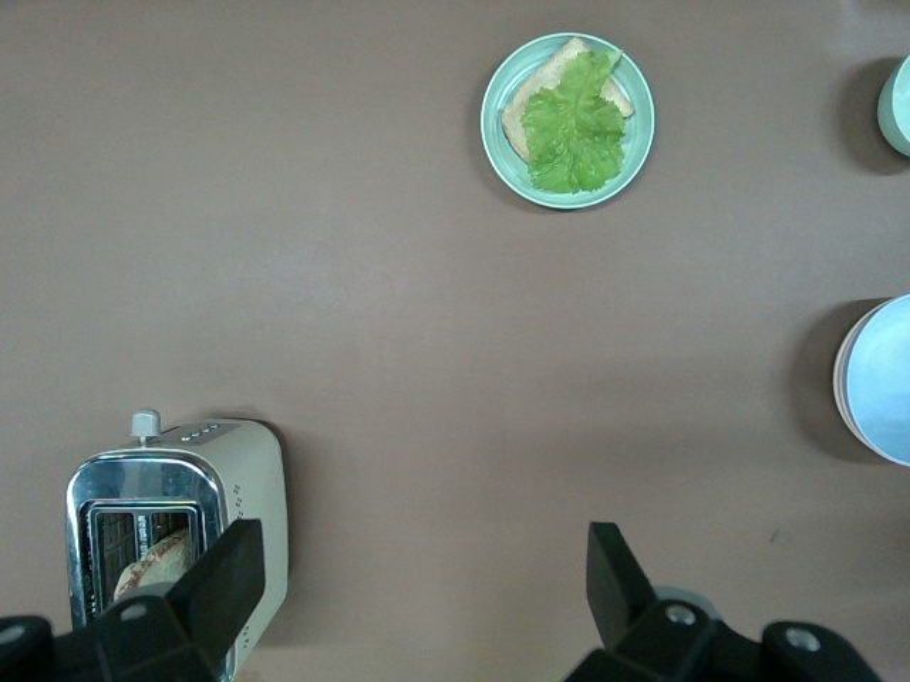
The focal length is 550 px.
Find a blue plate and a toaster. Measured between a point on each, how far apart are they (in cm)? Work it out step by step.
Blue plate: pixel (873, 358), depth: about 62.7 cm
Toaster: pixel (188, 479), depth: about 49.7 cm
Difference across the image: about 73.0 cm
Depth difference = 62.7 - 49.7 = 13.0 cm
Distance = sqrt(difference across the image^2 + depth difference^2) = sqrt(73.0^2 + 13.0^2) = 74.1 cm
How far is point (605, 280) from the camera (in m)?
0.655
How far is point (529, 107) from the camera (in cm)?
61.4
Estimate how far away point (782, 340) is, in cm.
65.6
